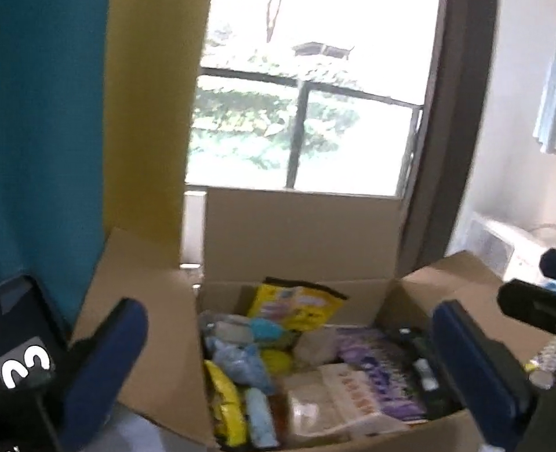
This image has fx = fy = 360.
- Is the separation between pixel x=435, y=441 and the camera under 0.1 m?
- no
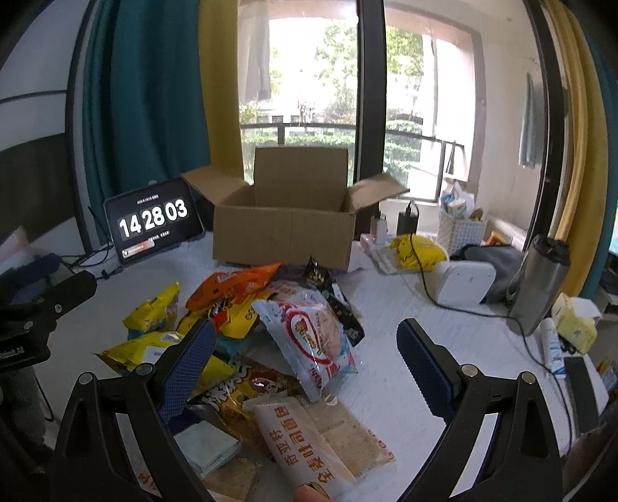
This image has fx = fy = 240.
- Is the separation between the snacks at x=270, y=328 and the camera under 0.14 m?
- no
